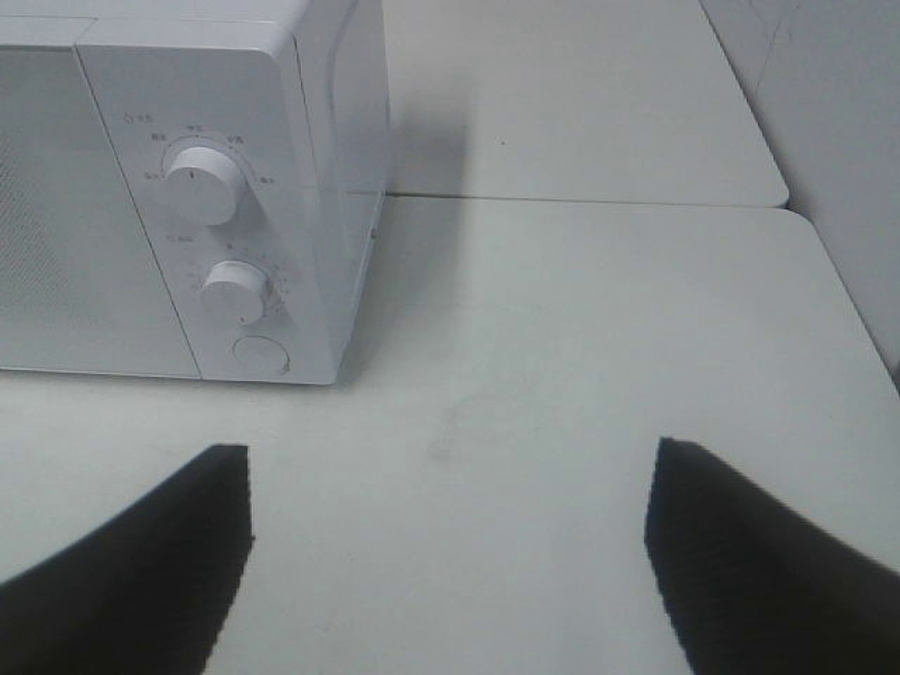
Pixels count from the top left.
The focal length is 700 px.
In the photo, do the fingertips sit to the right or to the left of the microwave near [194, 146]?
right
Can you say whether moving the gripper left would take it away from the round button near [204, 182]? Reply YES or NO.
NO
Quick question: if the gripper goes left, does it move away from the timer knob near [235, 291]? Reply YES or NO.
NO
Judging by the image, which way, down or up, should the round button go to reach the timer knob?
down
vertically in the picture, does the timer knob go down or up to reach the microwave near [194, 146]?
up
